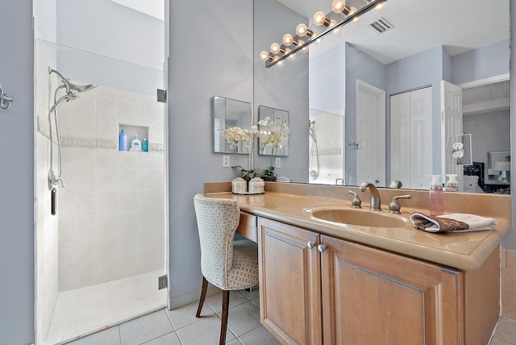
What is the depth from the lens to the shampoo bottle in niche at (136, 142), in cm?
241.0
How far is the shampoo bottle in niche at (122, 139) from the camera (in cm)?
235.4
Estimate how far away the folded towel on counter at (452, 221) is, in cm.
75.8
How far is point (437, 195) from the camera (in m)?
0.960
